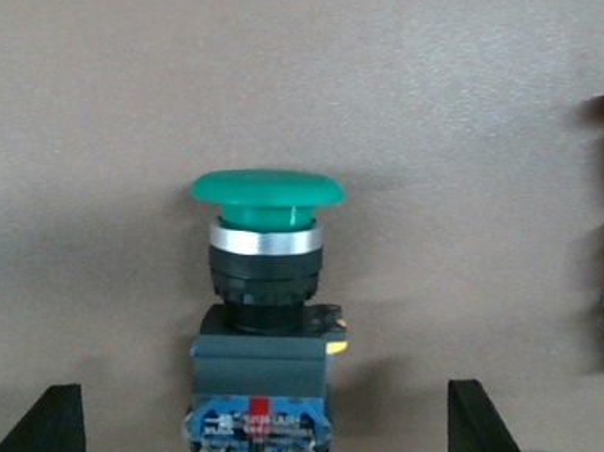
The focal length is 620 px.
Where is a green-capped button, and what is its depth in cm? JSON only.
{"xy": [261, 201], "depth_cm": 15.2}
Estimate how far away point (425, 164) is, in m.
0.18
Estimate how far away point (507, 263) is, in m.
0.18
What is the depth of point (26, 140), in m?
0.18
